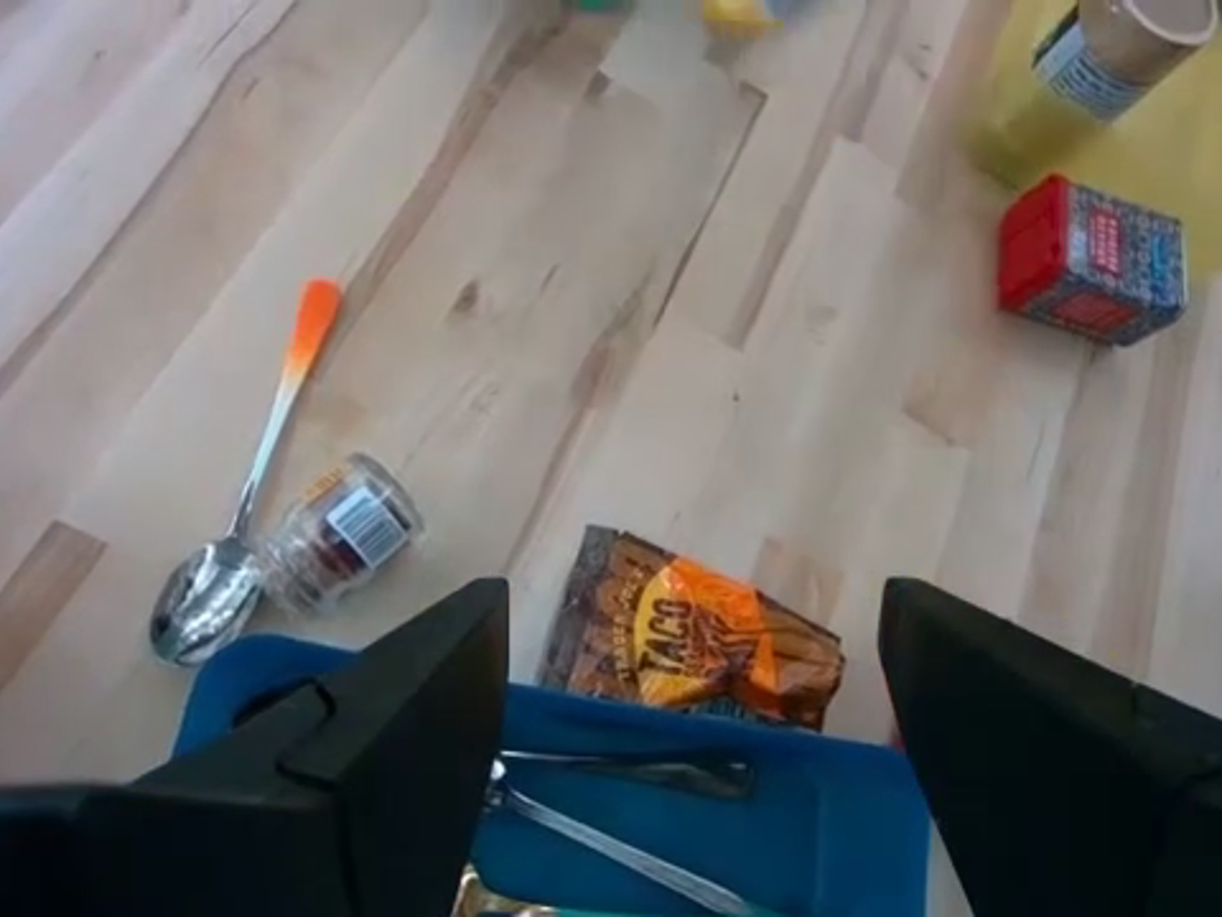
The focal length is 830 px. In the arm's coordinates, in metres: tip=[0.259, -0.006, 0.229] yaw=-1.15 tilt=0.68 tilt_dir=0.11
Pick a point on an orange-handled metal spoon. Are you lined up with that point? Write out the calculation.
Orange-handled metal spoon: at (204, 607)
Going straight down, the gripper lands at: (511, 682)
Error right in the image ≈ -0.113 m
Error up in the image ≈ 0.023 m
Image right, in the arm's axes = (cos(yaw), sin(yaw)) = (cos(-1.15), sin(-1.15)) = (0.408, -0.913)
Image up, in the arm's axes = (-sin(yaw), cos(yaw)) = (0.913, 0.408)
Move = error right × image right + error up × image up = -0.113 × (0.408, -0.913) + 0.023 × (0.913, 0.408) = (-0.025, 0.113) m
Target = tip + move = (0.259, -0.006) + (-0.025, 0.113) = (0.234, 0.107) m
Distance to move = √((-0.025)² + 0.113²) = 0.116 m
Lined up (within 0.02 m)? 0.116 ≥ 0.02, so no
